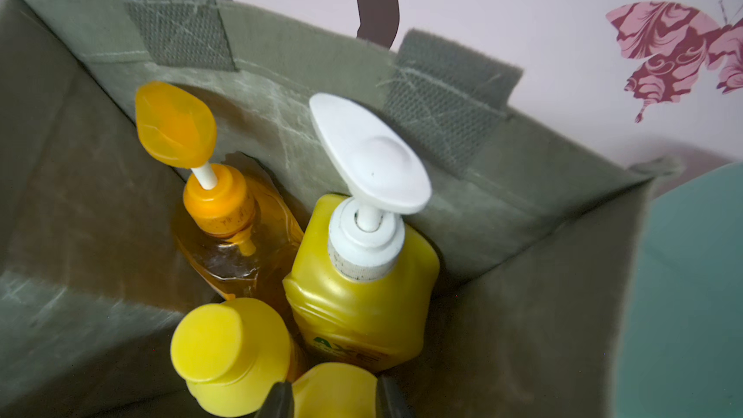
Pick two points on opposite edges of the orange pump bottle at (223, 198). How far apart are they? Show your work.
True size ≈ 7.3 cm
Edges: (173, 230), (264, 172)
Size in pixels = √((264 - 173)² + (230 - 172)²) = 108 px
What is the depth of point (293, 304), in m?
0.157
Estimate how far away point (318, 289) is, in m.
0.148
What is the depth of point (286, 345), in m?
0.150
